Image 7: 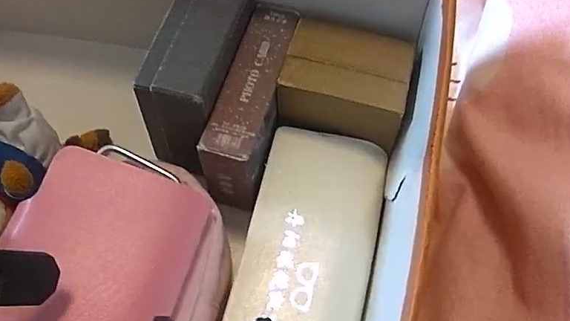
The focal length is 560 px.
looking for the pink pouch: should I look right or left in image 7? left
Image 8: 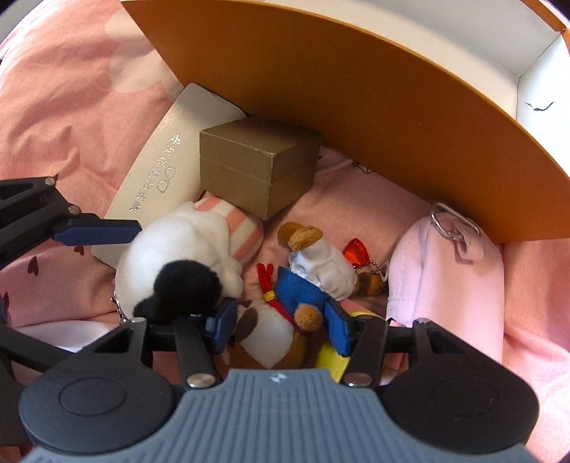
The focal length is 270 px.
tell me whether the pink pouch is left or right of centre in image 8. right
